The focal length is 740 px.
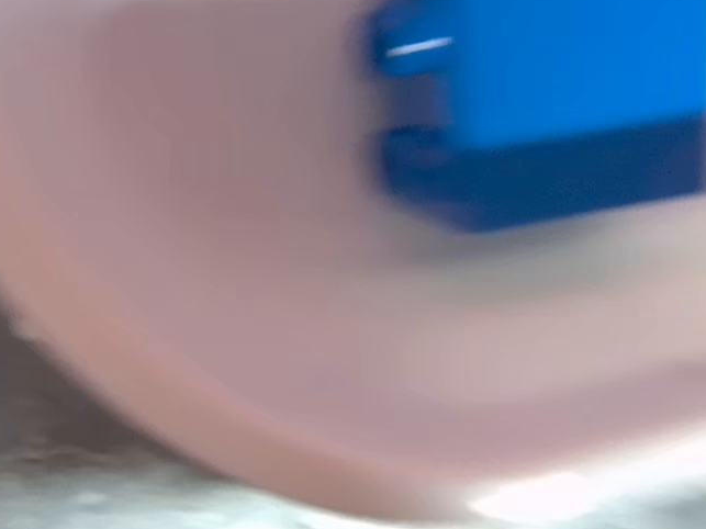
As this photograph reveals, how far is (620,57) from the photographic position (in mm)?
95

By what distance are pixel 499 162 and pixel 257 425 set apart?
0.163ft

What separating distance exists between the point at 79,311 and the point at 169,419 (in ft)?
0.034

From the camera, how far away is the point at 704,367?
79 millimetres

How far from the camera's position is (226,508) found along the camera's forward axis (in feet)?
0.421

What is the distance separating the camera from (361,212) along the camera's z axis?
4.67 inches

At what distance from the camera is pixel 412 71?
97 millimetres

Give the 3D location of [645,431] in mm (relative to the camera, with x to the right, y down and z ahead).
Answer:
(27, 15, 69)

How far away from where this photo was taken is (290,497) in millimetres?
60

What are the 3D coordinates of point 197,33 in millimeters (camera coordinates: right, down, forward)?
(-23, -32, 112)

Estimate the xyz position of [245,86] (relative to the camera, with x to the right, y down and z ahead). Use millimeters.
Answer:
(-16, -25, 114)

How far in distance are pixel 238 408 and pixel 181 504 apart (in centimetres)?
7.7

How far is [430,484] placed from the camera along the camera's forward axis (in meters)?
0.063

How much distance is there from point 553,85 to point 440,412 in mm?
44

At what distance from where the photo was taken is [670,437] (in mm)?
69

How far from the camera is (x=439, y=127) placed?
0.310 ft

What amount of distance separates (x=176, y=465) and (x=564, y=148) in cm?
7.9
